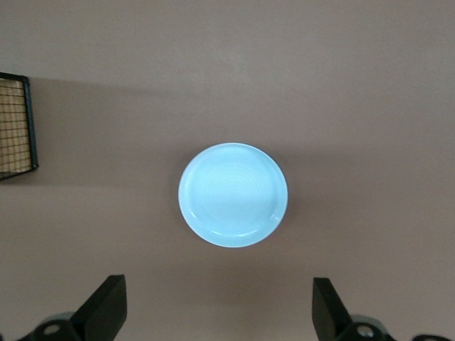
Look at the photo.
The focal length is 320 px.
Prompt: What's the along-axis gap between the gripper tips and the plate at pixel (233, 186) (inches)? No need to be exact. Digits only.
Response: 15

